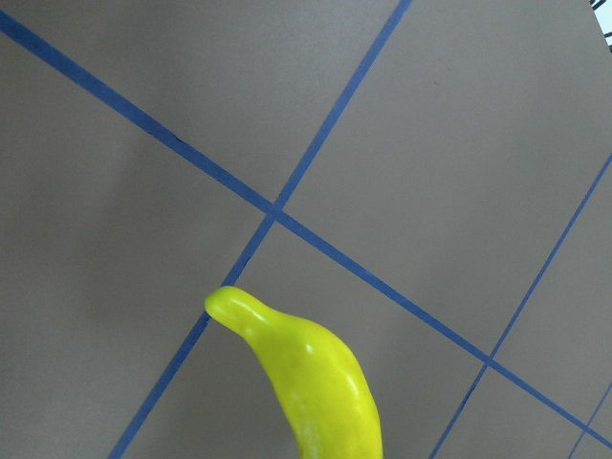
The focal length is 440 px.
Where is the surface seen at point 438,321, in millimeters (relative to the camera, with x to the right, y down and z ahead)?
(153, 104, 512)

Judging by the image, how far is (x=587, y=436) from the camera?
2.693 feet

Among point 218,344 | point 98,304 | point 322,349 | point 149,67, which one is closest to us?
point 322,349

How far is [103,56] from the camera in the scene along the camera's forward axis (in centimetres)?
27.7

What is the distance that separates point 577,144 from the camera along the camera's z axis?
1.831 feet

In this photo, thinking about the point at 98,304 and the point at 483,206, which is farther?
the point at 483,206

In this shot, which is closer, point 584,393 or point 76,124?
point 76,124

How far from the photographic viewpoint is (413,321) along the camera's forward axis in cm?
49.1

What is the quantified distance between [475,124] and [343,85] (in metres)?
0.170

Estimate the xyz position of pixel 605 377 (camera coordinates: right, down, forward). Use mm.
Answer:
(539, 263, 794)

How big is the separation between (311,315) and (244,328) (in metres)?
0.244

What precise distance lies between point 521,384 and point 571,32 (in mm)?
473

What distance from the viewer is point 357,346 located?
457 millimetres

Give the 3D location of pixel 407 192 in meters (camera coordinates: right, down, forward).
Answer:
(0.100, -0.038, 0.435)

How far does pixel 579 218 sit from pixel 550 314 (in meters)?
0.141

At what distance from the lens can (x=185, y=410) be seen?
37.4cm

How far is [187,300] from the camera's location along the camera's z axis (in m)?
0.349

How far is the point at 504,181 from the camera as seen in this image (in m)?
0.506

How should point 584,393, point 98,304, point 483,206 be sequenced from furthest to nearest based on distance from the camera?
1. point 584,393
2. point 483,206
3. point 98,304

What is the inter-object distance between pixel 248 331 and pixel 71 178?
7.28 inches

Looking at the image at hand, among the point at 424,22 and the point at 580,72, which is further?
the point at 580,72

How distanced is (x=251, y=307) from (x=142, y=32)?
0.683 ft

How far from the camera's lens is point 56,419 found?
0.322 metres
